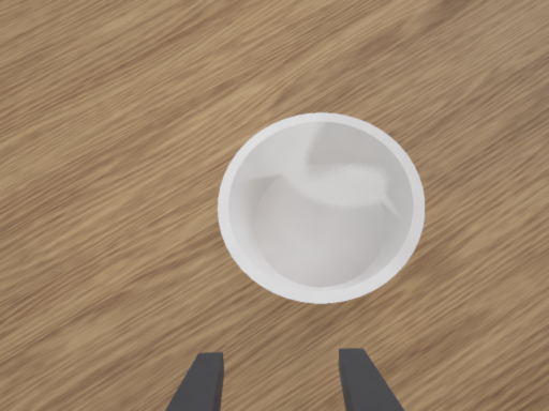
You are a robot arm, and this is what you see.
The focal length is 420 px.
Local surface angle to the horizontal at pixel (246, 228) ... 75 deg
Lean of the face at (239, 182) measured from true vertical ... 13 deg
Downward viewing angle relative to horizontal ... 67 deg
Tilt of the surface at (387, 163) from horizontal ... 77 deg
